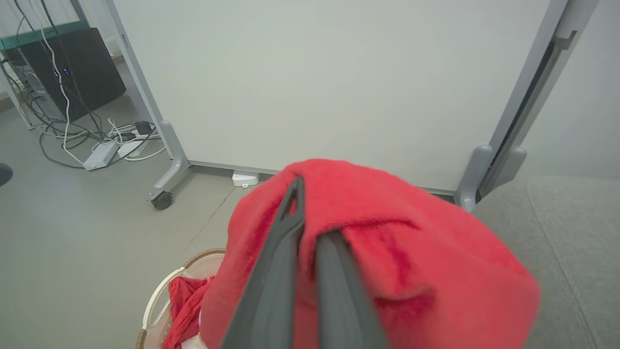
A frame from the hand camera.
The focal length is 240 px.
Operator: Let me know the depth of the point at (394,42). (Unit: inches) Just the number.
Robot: 19.1
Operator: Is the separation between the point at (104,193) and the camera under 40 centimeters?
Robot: No
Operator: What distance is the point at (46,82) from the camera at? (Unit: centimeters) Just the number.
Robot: 118.7
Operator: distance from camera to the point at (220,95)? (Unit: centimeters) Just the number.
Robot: 66.6
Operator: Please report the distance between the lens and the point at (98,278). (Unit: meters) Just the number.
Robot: 0.610
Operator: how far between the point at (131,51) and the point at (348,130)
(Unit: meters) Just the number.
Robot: 0.646
